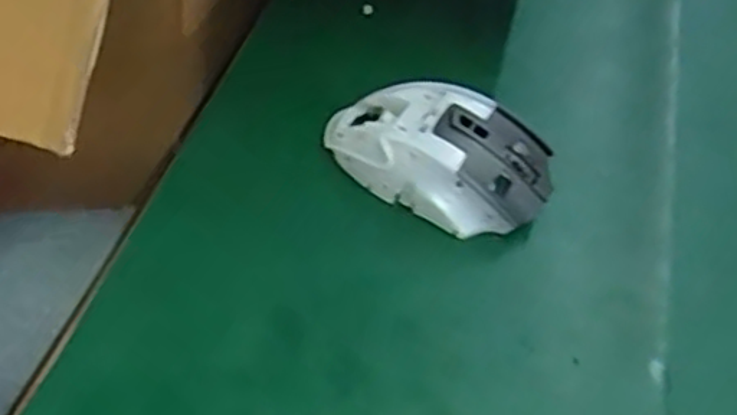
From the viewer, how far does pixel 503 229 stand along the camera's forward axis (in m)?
0.427

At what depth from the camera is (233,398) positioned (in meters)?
0.360

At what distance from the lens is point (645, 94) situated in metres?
0.504

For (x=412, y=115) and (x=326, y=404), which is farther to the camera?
(x=412, y=115)

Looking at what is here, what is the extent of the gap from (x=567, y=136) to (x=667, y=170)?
0.055 meters

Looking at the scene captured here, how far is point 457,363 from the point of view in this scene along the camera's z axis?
0.380 metres

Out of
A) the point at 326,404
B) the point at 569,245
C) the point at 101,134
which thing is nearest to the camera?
the point at 326,404

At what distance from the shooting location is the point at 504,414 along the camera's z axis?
0.365 m

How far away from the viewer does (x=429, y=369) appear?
0.376 meters

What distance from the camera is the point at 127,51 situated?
0.587 metres

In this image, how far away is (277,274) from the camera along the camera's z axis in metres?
0.411

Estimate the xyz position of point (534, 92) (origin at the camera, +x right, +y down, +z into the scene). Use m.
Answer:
(0.094, -0.065, 0.501)

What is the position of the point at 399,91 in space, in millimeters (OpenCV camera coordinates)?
(16, -60, 451)

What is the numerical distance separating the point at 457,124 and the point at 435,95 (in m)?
0.025

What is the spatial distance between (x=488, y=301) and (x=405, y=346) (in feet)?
0.160

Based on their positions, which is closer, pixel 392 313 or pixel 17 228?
pixel 392 313

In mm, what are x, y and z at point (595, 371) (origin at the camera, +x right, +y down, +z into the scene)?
(98, 71, 385)

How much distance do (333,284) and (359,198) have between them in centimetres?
5.7

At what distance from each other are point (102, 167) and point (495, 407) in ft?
1.263

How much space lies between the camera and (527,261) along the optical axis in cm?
42.6

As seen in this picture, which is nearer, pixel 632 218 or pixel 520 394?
pixel 520 394

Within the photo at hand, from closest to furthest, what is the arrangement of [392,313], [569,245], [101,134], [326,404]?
1. [326,404]
2. [392,313]
3. [569,245]
4. [101,134]

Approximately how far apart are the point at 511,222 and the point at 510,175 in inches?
0.90
